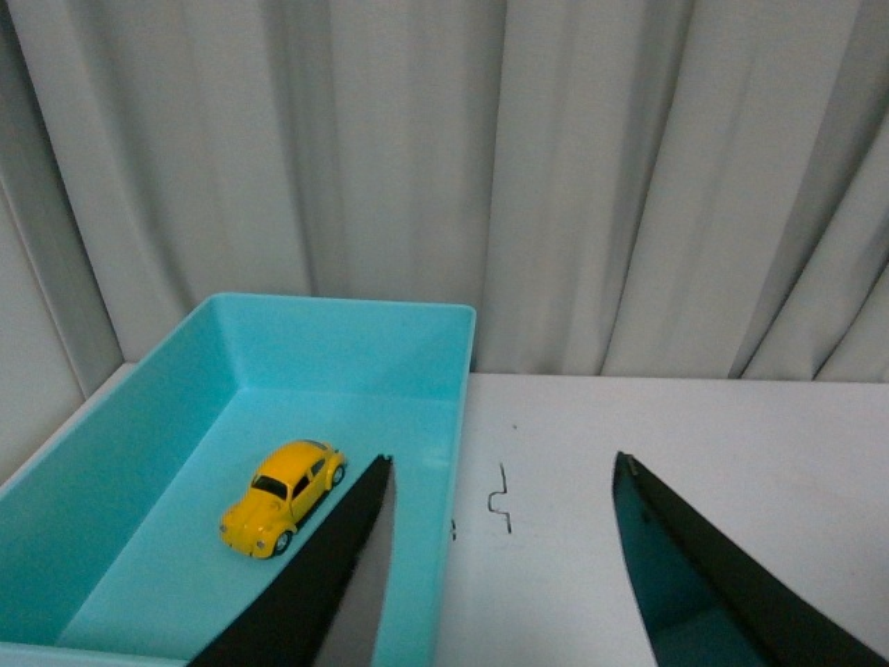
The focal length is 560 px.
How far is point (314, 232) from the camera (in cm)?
49.8
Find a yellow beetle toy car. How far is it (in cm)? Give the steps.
Pixel: (303, 468)
Edge pixels: (238, 551), (324, 443)
Apparent size = √((324 - 238)² + (551 - 443)²) = 138 px
True size ≈ 9.6 cm
Depth = focal length · true size / apparent size = 560 · 9.6 / 138 = 39.0 cm
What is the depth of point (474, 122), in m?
0.438
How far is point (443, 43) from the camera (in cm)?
40.4
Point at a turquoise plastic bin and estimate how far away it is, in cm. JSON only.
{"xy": [115, 563], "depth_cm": 37.6}
